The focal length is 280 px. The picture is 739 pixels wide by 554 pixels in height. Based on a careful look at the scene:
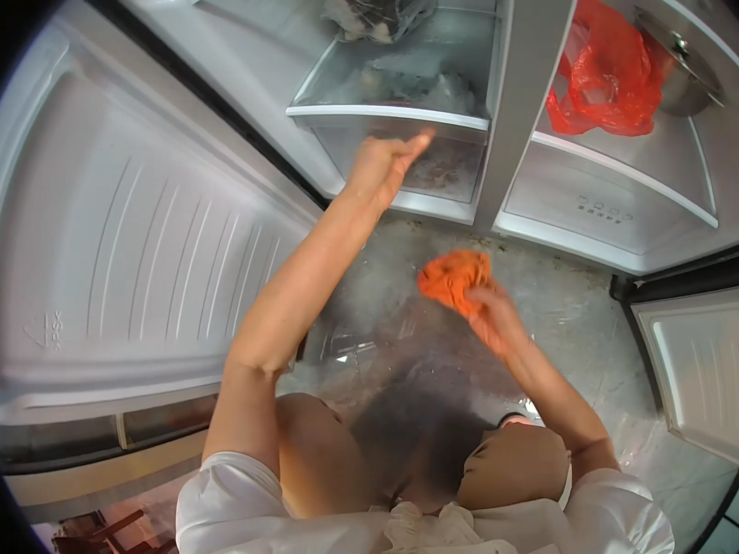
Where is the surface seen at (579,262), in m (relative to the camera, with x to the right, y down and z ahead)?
(0.502, -0.040, 0.543)

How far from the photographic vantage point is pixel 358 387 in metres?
0.642

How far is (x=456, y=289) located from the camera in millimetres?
387

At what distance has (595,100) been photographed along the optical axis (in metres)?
0.186

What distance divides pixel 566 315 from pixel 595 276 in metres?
0.133

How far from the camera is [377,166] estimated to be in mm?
301

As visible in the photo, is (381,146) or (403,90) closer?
(381,146)

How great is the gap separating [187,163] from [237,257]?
0.553ft

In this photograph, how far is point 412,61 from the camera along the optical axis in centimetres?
33.2

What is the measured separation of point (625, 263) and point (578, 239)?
0.136m

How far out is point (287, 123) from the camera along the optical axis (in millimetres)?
403

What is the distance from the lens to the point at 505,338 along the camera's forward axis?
35.5 cm

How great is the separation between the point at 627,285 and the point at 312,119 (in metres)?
0.773

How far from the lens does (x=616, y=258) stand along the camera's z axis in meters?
0.438

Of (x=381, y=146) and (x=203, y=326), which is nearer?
(x=381, y=146)

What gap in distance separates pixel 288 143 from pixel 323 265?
0.927 feet

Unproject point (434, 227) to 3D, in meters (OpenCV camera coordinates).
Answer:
(0.152, -0.119, 0.653)

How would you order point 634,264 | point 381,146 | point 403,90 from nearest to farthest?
point 381,146 → point 403,90 → point 634,264

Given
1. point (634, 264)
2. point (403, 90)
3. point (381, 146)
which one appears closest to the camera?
point (381, 146)

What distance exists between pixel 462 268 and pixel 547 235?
26.5 centimetres

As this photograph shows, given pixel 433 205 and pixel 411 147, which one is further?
pixel 433 205

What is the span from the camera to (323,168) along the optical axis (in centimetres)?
52.1

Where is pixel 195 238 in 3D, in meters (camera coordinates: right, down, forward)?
(-0.222, -0.050, 0.309)
